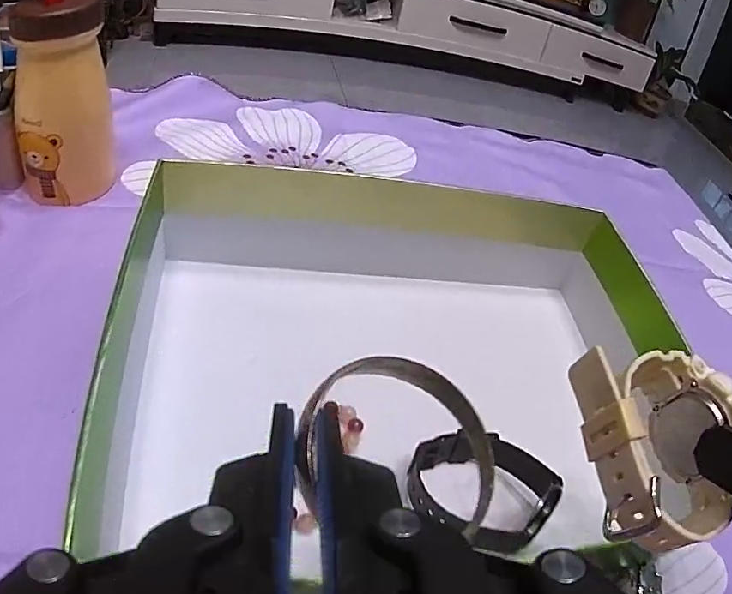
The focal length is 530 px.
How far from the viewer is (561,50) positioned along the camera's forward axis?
72.55 inches

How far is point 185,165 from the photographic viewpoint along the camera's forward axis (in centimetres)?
25.7

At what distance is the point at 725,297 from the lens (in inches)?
17.08

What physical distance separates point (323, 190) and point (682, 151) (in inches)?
96.81

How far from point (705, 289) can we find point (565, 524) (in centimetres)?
32.2

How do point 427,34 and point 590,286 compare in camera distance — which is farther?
point 427,34

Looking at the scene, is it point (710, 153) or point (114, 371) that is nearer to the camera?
point (114, 371)

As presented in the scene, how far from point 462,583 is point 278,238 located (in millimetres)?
254

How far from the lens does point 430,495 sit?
0.24m

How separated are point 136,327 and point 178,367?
40mm

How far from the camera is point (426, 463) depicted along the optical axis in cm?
23.3

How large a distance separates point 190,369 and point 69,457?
7.7 cm

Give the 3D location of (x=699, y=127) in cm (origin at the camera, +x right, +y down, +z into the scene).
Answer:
(191.8, -92.5, 243.4)

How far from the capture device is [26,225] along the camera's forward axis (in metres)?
0.29

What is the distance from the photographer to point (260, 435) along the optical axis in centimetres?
23.9

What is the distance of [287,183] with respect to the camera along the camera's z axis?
0.28 meters

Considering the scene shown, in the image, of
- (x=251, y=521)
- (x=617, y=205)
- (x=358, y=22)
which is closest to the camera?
(x=251, y=521)

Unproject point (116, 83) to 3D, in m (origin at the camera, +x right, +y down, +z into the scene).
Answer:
(-0.734, -0.644, 1.358)

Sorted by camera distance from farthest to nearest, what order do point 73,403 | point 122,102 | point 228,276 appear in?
point 122,102 → point 228,276 → point 73,403

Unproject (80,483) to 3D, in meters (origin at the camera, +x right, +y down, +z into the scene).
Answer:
(-0.083, 0.057, 0.133)

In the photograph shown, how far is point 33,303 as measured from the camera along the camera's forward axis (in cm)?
25.5

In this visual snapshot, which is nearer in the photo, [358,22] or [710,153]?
[358,22]

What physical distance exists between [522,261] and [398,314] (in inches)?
3.73
